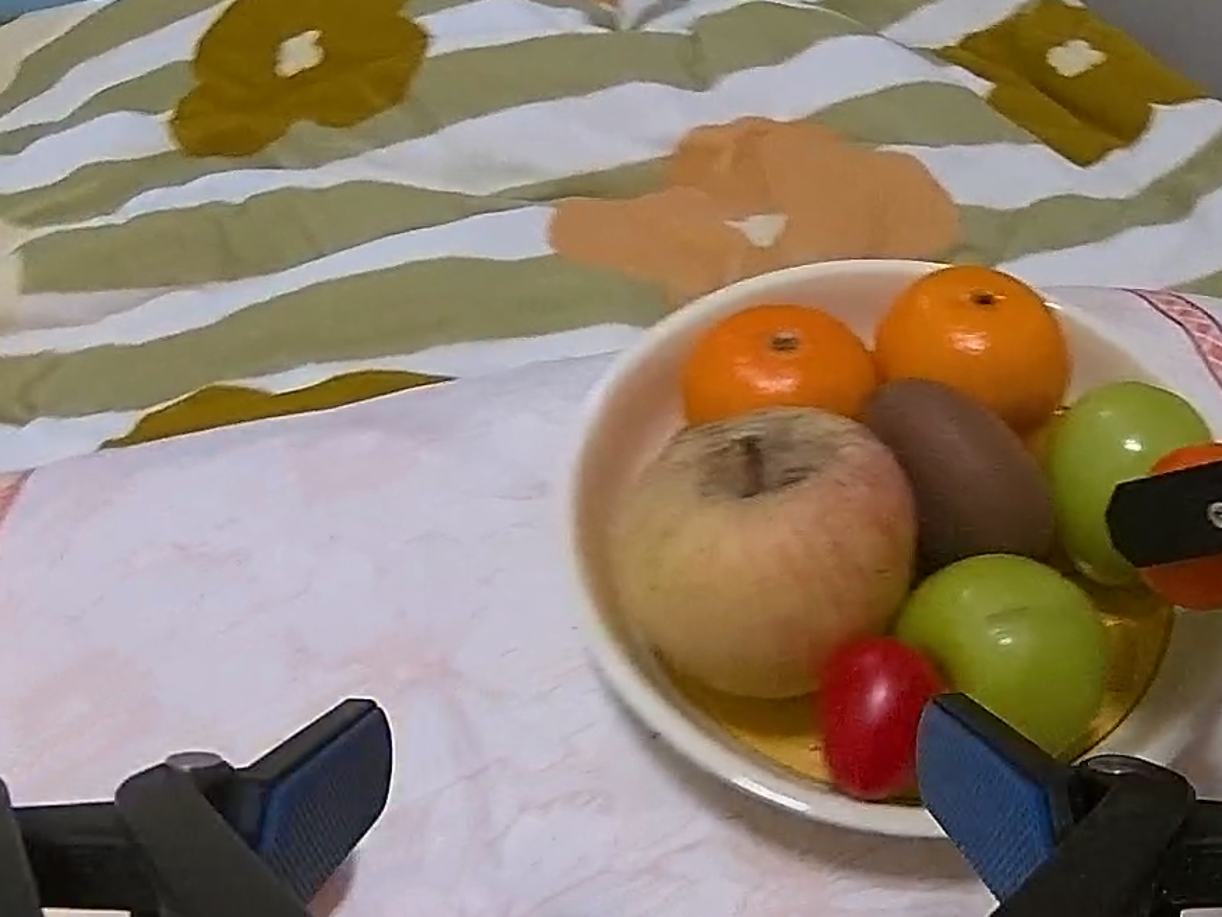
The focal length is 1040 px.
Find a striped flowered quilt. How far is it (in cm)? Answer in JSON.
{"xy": [311, 180], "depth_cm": 76.1}
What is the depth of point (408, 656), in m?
0.29
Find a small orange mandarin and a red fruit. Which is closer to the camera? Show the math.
Small orange mandarin: pixel (753, 358), depth ≈ 29.5 cm
Red fruit: pixel (878, 684), depth ≈ 22.0 cm
Comparison: 22.0 < 29.5
Closer to the camera: red fruit
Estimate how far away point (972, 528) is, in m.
0.26
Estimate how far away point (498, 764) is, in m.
0.27
